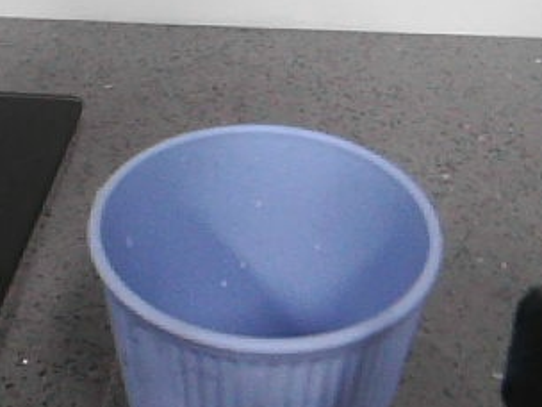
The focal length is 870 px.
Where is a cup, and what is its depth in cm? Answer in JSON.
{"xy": [266, 254], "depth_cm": 25.3}
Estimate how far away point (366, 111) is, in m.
0.450
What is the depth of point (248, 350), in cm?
17.1
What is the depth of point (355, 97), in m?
0.461
